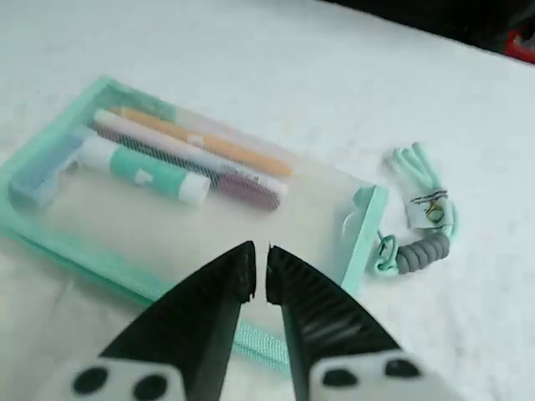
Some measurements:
| the grey coil aperture needed | 0.015 meters |
| lens-to-grey coil distance | 0.226 meters |
